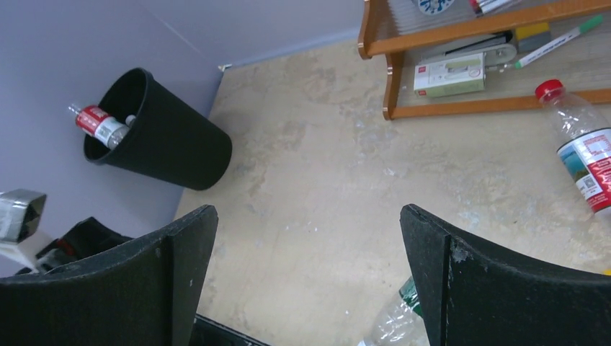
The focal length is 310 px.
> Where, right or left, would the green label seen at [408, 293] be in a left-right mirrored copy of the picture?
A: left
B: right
A
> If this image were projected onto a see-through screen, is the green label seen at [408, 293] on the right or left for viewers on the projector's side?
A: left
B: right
B
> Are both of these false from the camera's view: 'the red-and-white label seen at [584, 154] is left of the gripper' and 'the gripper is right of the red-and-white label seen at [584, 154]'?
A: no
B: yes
B
